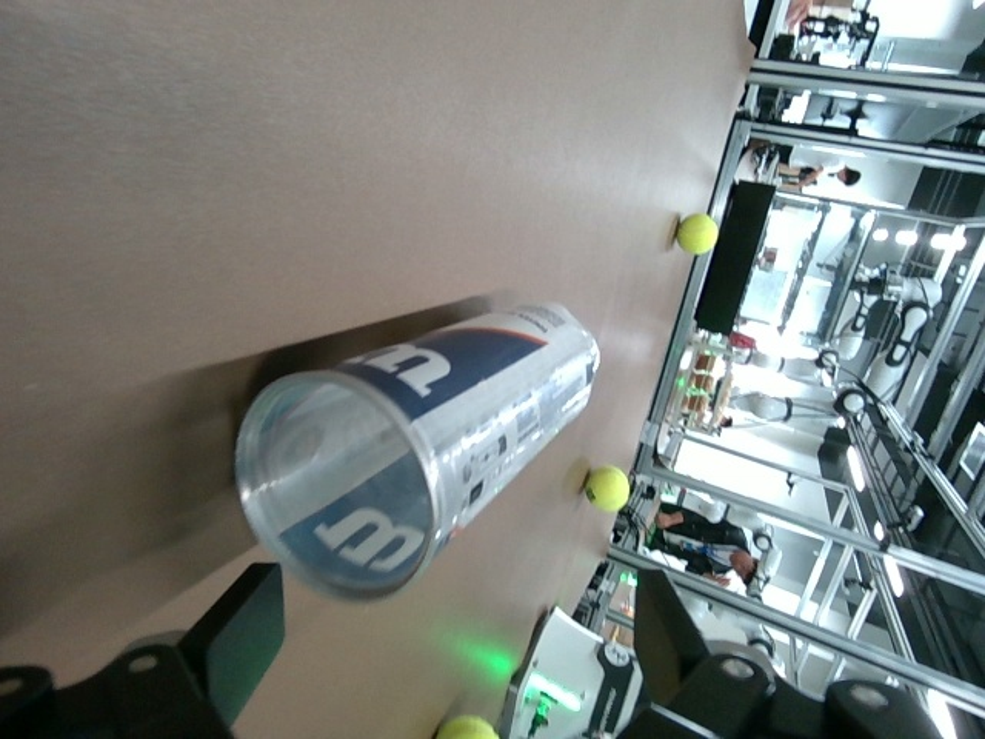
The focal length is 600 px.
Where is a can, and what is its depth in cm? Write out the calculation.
Pixel: (374, 454)
Edge pixels: (347, 360), (489, 501)
Size in the image = √((489 - 347)² + (501 - 360)²) = 200 px
True size ≈ 7.2 cm
Depth = focal length · true size / size in the image = 600 · 7.2 / 200 = 21.6 cm
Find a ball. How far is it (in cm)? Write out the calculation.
Pixel: (607, 485)
Edge pixels: (607, 465), (607, 511)
Size in the image = 511 - 465 = 46 px
True size ≈ 6.9 cm
Depth = focal length · true size / size in the image = 600 · 6.9 / 46 = 90.0 cm
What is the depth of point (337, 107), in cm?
19.1
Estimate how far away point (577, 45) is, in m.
0.363
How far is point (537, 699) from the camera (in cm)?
83.9
